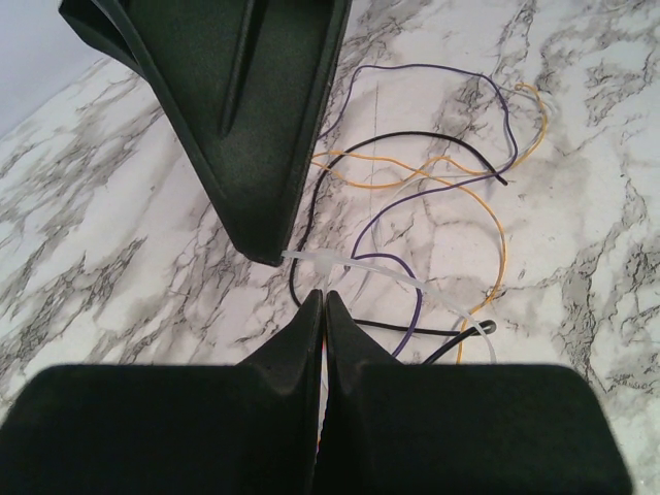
the surface at 590,468 z-depth	3 cm.
measured depth of the surface at 373,187	30 cm.
the surface at 194,25 to the surface at 620,431 straight line	23 cm.
range to the surface at 165,189	35 cm.
